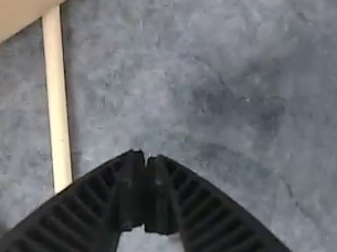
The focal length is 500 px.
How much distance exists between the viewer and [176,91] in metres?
0.17

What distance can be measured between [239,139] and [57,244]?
8.4 cm

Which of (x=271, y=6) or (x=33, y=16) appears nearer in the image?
(x=33, y=16)

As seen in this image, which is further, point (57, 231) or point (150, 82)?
point (150, 82)

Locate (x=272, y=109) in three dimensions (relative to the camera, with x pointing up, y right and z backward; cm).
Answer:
(0.5, 3.5, -16.5)

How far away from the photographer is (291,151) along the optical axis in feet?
0.54

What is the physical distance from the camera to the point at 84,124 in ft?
0.56

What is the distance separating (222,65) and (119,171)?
6.0 cm

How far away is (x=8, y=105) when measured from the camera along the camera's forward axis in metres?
0.17

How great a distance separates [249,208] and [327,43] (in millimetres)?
61

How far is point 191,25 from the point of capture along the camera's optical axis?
0.545ft

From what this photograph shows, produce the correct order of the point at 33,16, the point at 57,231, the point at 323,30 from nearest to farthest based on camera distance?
the point at 57,231, the point at 33,16, the point at 323,30

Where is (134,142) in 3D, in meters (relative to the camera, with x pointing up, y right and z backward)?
(-0.005, -0.012, -0.169)

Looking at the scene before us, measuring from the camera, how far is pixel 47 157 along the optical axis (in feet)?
0.56

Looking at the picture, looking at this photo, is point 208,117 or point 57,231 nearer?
point 57,231

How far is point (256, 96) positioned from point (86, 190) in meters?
0.07

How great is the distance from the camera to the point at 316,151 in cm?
16.4

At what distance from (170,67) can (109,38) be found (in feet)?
0.07

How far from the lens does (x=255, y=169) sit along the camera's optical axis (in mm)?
166

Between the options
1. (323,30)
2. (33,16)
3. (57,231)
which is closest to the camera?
(57,231)

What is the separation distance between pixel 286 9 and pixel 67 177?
9.2cm

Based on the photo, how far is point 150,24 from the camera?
0.17 metres

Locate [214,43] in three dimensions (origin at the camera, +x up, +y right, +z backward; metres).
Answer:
(0.028, 0.016, -0.166)
